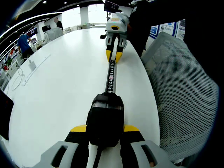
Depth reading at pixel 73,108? From where the picture was taken, pixel 73,108 is about 16.6 cm away.
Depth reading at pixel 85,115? From where the picture was taken, pixel 85,115 is about 15.7 cm away.
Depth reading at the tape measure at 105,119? From where the picture was taken, the tape measure at 105,119 is about 7.4 cm away.
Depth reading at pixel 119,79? From where the picture was taken, pixel 119,79 is about 23.1 cm away.
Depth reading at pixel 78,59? From where the picture was taken, pixel 78,59 is about 30.4 cm away.
